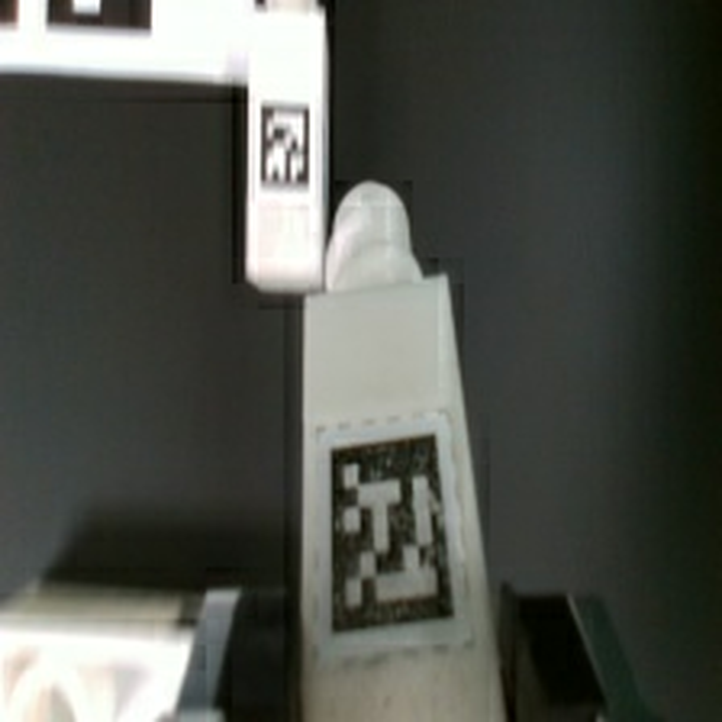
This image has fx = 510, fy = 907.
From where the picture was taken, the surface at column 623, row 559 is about 0.235 m away.
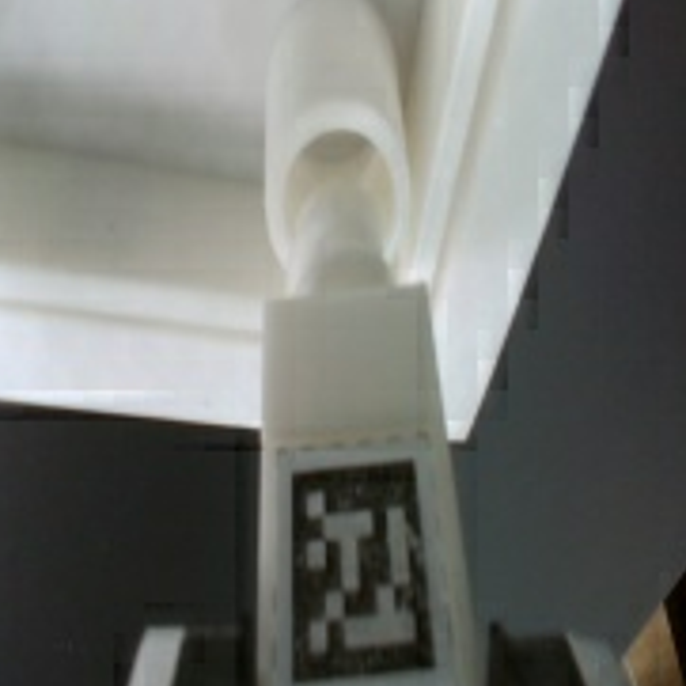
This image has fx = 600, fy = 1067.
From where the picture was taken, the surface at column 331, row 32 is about 0.138 m away.
